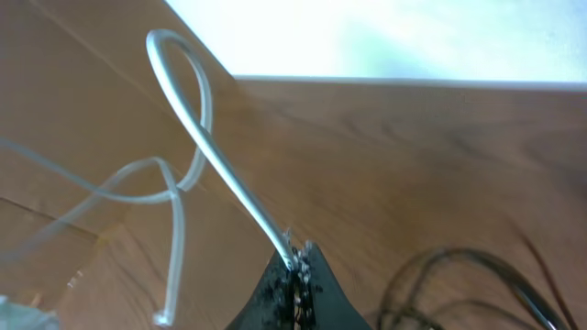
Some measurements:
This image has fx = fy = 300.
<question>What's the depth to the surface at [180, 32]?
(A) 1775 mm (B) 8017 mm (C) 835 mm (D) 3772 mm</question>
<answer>C</answer>
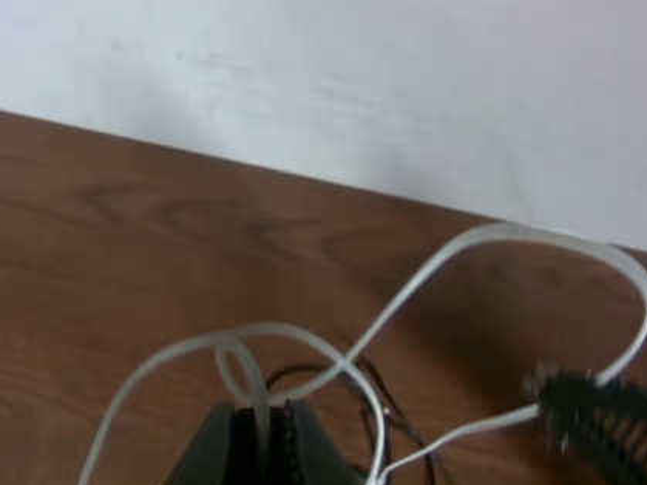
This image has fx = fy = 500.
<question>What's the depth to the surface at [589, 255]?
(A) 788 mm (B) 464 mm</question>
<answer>A</answer>
